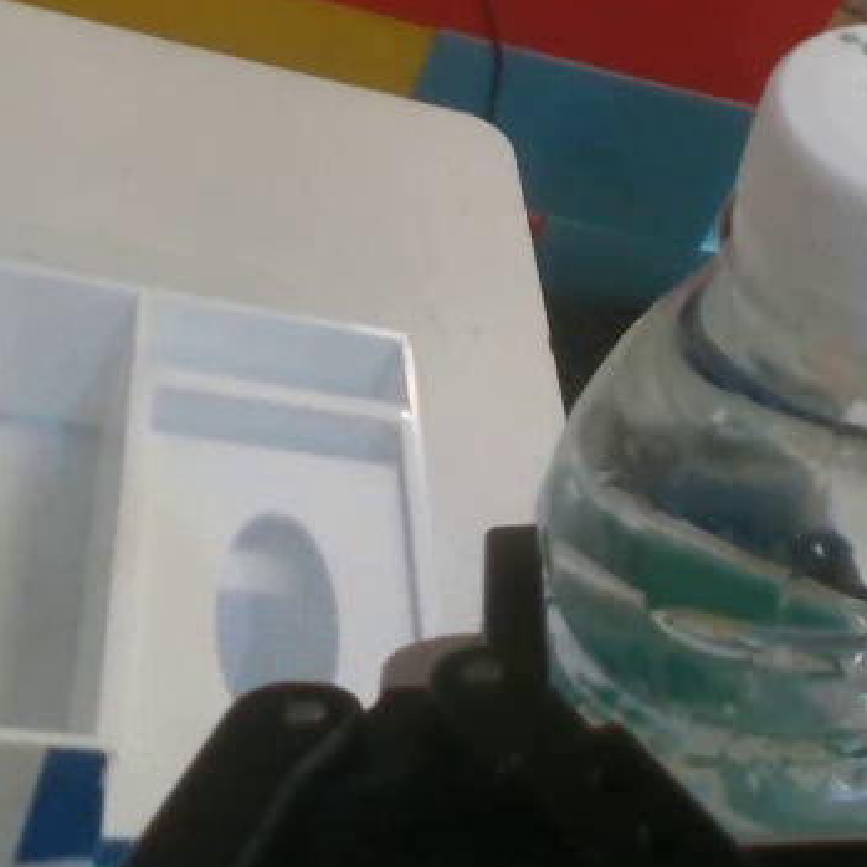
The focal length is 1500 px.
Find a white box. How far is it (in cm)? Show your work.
Pixel: (13, 515)
Edges: (57, 276), (57, 858)
Size in pixels = 858 - 276 = 582 px
True size ≈ 20.5 cm
Depth = focal length · true size / size in pixels = 1500 · 20.5 / 582 = 52.8 cm
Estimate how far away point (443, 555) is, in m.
0.627
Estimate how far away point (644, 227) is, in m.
1.317
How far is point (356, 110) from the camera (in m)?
0.848
